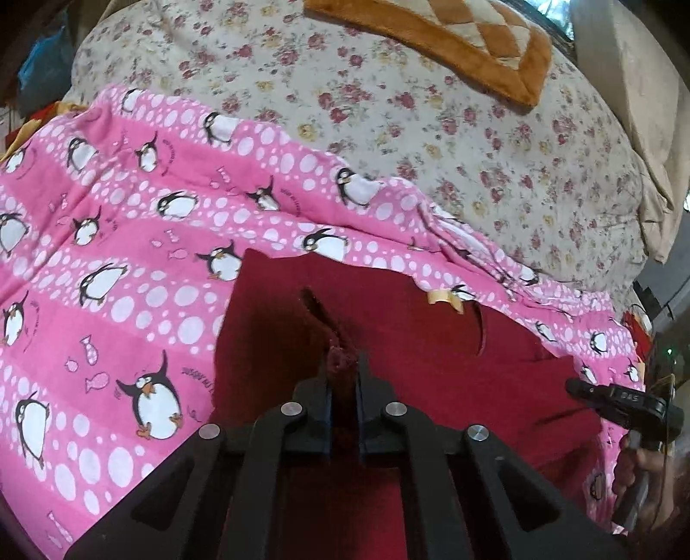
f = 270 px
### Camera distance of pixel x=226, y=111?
27.7 centimeters.

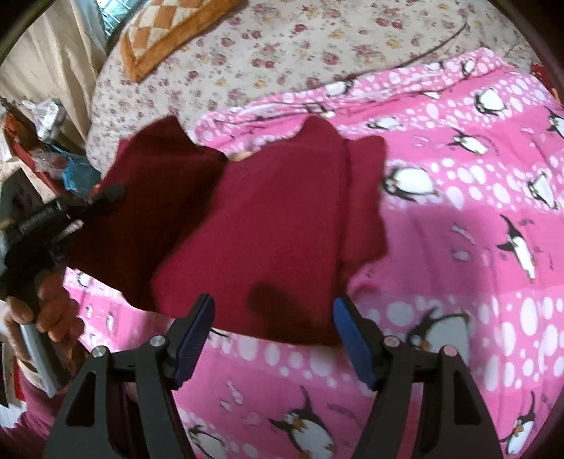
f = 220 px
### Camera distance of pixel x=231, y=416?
13.6 centimeters.

